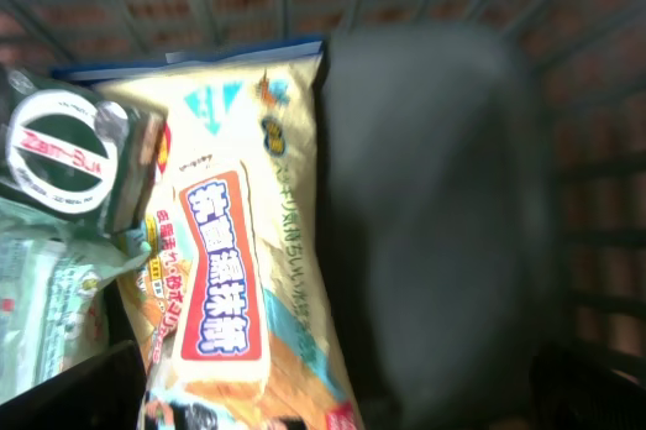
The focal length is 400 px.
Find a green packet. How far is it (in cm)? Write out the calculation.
Pixel: (74, 166)
Edges: (50, 214), (91, 91)
Apparent size = sqrt((91 - 50)^2 + (214 - 91)^2) = 130 px
True size ≈ 5.9 cm
Depth = focal length * true size / apparent size = 400 * 5.9 / 130 = 18.2 cm
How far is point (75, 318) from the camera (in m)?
0.173
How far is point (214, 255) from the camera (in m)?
0.184
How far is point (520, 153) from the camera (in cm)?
24.1
